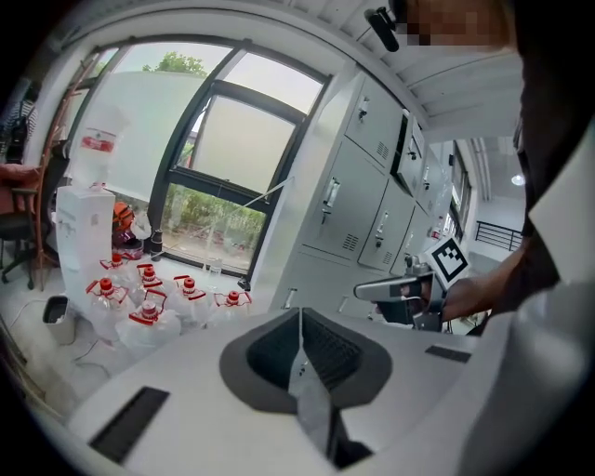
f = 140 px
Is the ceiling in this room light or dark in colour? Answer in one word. Light
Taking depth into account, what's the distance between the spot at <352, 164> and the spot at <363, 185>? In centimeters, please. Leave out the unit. 9.9
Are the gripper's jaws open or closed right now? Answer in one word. Closed
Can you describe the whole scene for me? This is a fisheye view of a bright indoor room, with a dark-padded gripper at the bottom of the frame. Clear plastic jugs with red caps and handles stand on the floor near a white water dispenser, beside large windows with greenery outside. Pale grey lockers line the wall, and a person's arm is visible on the right near a device with a square black-and-white marker.
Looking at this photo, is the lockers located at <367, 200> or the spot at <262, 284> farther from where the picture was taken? spot at <262, 284>
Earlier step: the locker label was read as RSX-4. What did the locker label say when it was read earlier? It said RSX-4.
